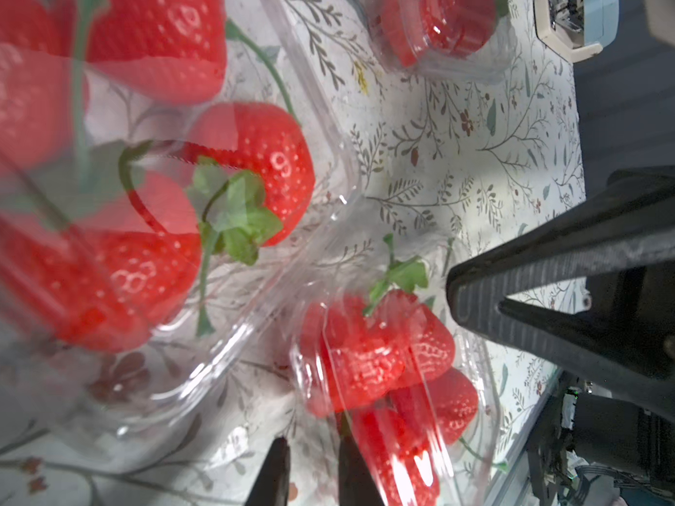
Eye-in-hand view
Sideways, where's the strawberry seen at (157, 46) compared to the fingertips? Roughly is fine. left: 0.03 meters
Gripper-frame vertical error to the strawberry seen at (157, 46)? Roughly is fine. up: 0.10 meters
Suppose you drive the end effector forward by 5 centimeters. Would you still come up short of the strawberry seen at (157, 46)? nope
